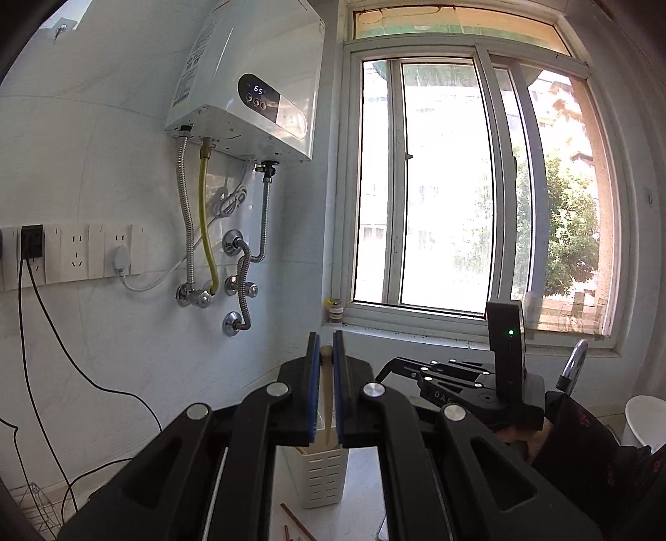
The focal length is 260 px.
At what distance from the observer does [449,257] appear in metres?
0.717

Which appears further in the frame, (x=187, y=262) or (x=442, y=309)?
(x=442, y=309)

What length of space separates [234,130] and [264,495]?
19.98 inches

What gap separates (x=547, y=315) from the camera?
1.811 ft

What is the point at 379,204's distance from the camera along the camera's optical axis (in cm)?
77.3

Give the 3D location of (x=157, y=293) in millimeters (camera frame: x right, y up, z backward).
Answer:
(-336, -27, -418)

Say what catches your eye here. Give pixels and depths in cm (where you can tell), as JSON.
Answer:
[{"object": "white slotted plastic utensil holder", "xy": [322, 474], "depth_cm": 31.5}, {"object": "long pale wooden chopstick", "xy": [327, 395]}]

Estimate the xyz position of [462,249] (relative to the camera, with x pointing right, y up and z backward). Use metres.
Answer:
(0.403, 0.092, -0.696)

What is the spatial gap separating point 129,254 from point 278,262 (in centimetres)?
48.7

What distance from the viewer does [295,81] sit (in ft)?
1.496

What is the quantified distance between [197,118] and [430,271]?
0.723 meters

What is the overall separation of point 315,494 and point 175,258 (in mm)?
514

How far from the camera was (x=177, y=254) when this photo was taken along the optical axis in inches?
17.78

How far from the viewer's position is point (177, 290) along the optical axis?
46.4cm

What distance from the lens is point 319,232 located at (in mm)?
746

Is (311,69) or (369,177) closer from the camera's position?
(311,69)

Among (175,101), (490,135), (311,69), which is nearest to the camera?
(175,101)

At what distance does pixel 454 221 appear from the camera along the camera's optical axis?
699 millimetres
